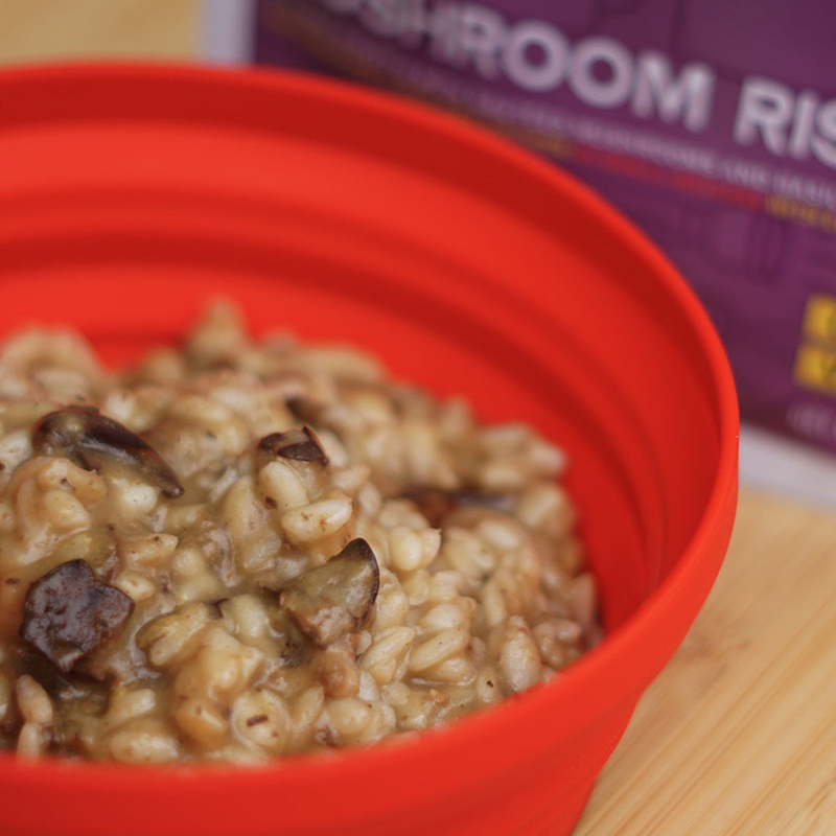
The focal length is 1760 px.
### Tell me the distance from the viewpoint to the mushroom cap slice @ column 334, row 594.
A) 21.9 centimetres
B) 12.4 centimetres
A)

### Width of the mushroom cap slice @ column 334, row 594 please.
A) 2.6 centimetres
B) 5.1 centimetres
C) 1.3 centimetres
C)

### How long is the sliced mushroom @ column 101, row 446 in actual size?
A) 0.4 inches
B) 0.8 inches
B)

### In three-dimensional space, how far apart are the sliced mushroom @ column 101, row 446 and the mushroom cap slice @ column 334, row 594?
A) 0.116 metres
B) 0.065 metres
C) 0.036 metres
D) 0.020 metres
C)

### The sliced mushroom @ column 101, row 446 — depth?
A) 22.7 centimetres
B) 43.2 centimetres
A)

